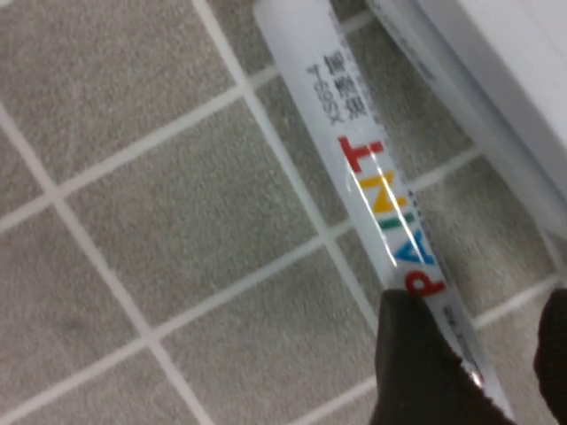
The estimated depth of the spot at pixel [446, 344] from the camera is 88 mm.
Measured in 3D, the distance from the spot at pixel [432, 295] to the spot at pixel [19, 167] is 93 mm.
The range from the camera to the spot at pixel [431, 271] is 116 mm.
Seen from the camera, the spot at pixel [432, 295] lies at a depth of 116 mm.
